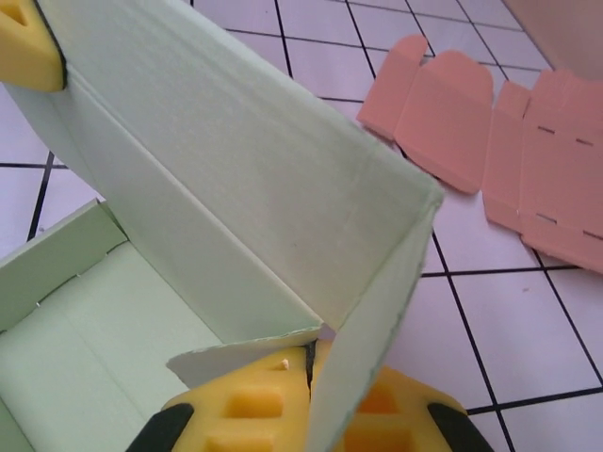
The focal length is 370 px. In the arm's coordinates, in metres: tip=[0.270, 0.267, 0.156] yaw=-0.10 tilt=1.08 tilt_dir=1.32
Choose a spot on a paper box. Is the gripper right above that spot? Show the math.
Paper box: pixel (258, 223)
Spot straight below the gripper: (309, 367)
Offset right in the image ≈ -0.018 m
Offset up in the image ≈ 0.021 m
Image right, in the arm's axes = (cos(yaw), sin(yaw)) = (cos(-0.10), sin(-0.10)) = (0.995, -0.100)
Image up, in the arm's axes = (-sin(yaw), cos(yaw)) = (0.100, 0.995)
Move = offset right * image right + offset up * image up = -0.018 * (0.995, -0.100) + 0.021 * (0.100, 0.995) = (-0.016, 0.023) m
Target = tip + move = (0.270, 0.267) + (-0.016, 0.023) = (0.254, 0.290) m
Length of the move = sqrt((-0.016)^2 + 0.023^2) = 0.028 m
Lined up (within 0.02 m)? 0.028 >= 0.02, so no
